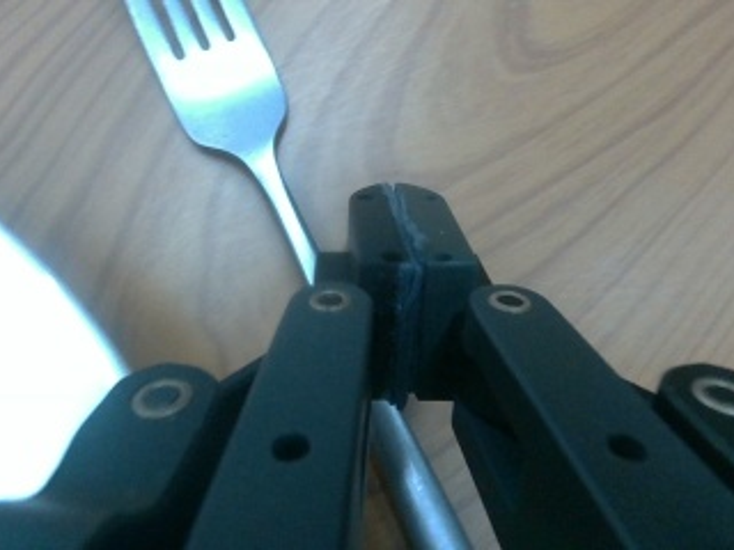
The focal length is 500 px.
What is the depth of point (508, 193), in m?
0.118
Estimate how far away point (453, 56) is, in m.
0.119
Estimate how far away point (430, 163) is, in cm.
11.6
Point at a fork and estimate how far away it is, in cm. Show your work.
Location: (200, 37)
Endpoints: (206, 148), (285, 111)
Size in pixels = sqrt((285 - 206)**2 + (148 - 111)**2) = 87 px
Real size ~ 1.9 cm
Depth = focal length * real size / size in pixels = 500 * 1.9 / 87 = 10.9 cm
